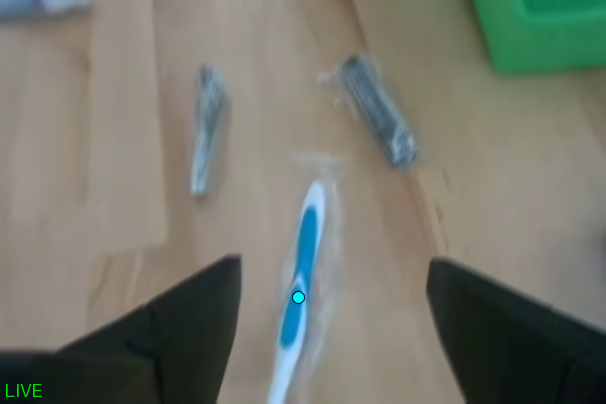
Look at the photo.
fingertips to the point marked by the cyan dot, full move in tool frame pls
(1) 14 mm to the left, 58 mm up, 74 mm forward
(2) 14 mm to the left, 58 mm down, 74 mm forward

2

